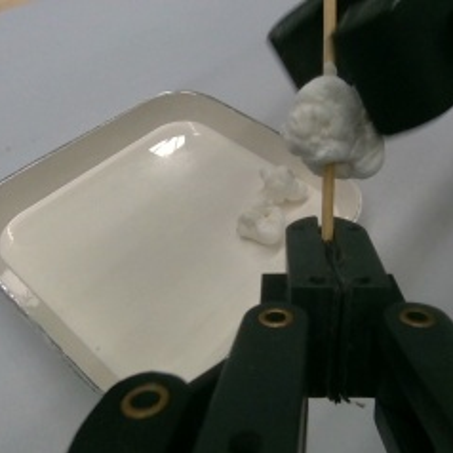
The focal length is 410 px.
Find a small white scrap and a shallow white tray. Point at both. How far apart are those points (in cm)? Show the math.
Small white scrap: pixel (261, 221), depth ≈ 19.9 cm
Shallow white tray: pixel (99, 235), depth ≈ 20.8 cm
Offset in the image plane ≈ 8.2 cm
Depth offset = 20.8 − 19.9 = 0.9 cm
Distance = √(offset in the image plane² + depth offset²) = √(8.2² + 0.9²) = 8.2 cm
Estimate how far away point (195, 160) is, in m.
0.24
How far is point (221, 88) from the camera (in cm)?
29.3
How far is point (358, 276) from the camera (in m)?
0.08
